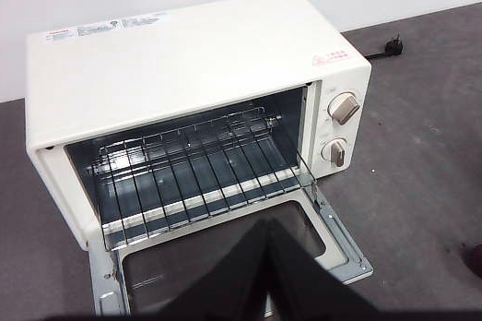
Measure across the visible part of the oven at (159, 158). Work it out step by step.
Actual size ≈ 35.8 cm
Edge pixels: (42, 176), (356, 130)
Size in pixels = √((356 - 42)² + (176 - 130)²) = 317 px
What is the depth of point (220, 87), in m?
0.432
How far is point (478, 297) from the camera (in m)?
0.492
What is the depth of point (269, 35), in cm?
50.7
